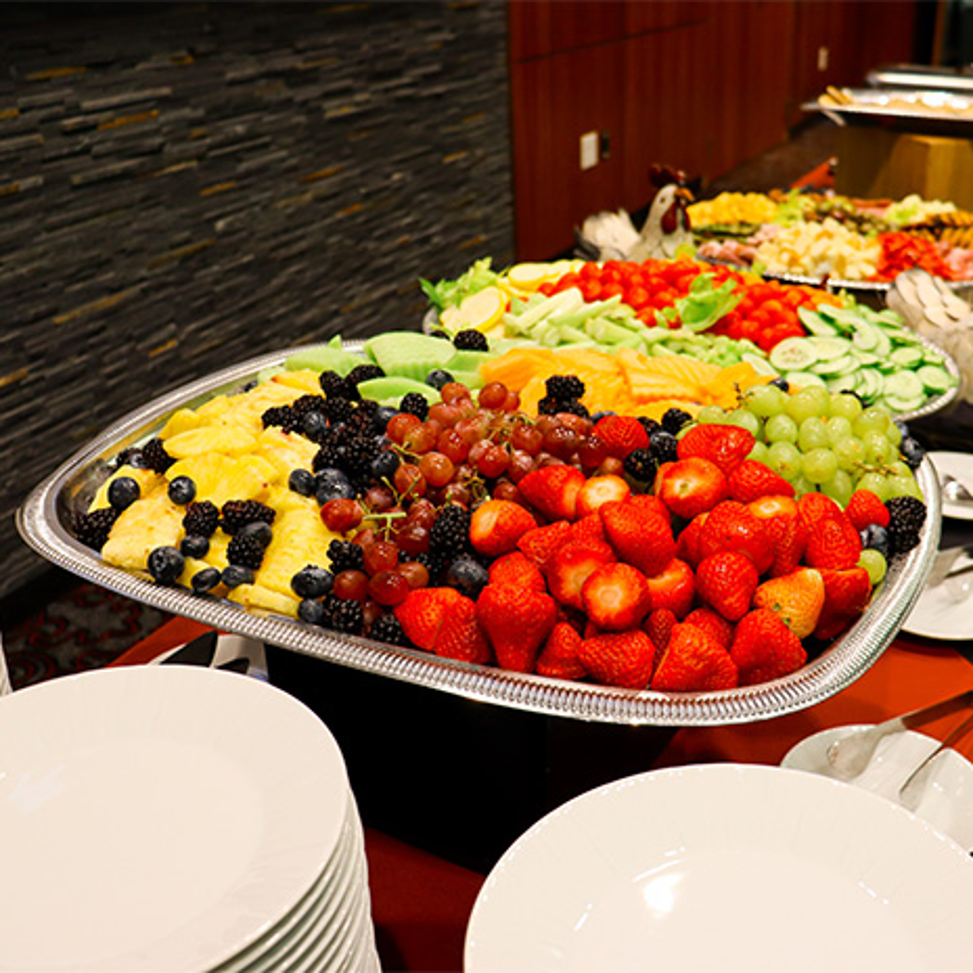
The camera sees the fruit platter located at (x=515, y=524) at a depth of 34.7in.
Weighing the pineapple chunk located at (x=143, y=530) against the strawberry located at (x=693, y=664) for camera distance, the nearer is the strawberry.
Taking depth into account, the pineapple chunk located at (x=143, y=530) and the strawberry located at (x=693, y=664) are 13.6in apart.
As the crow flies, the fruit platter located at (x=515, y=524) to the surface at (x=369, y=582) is 3.5in.
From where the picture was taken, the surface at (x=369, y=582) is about 34.8in away.
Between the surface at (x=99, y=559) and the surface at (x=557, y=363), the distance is 14.2in.
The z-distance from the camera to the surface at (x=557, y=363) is 44.6in.
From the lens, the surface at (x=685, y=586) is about 33.4in away.
